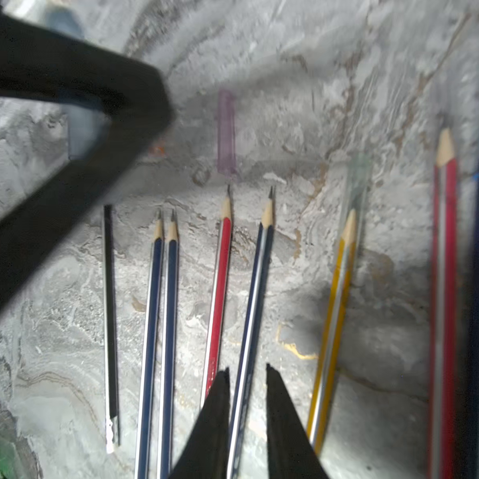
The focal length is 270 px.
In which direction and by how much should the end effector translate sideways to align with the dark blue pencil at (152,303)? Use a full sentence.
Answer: The lateral move that lines the hand up with the dark blue pencil at (152,303) is 6.4 cm to the left.
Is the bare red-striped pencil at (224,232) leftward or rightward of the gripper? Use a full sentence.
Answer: The lateral correction needed for the bare red-striped pencil at (224,232) is to the left.
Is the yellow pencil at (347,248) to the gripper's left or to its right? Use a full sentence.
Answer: From the hand's current position, the yellow pencil at (347,248) is to the right.
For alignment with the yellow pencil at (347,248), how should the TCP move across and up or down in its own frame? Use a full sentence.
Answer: Move the gripper 4.0 cm to the right and 3.2 cm up.
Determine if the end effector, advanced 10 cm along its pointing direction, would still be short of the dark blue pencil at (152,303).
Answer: no
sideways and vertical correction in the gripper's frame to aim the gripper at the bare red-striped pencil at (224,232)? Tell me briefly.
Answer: Move 1.6 cm to the left and 2.2 cm up.
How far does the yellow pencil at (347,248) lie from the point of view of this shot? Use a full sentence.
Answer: The depth at the yellow pencil at (347,248) is 11.3 cm.
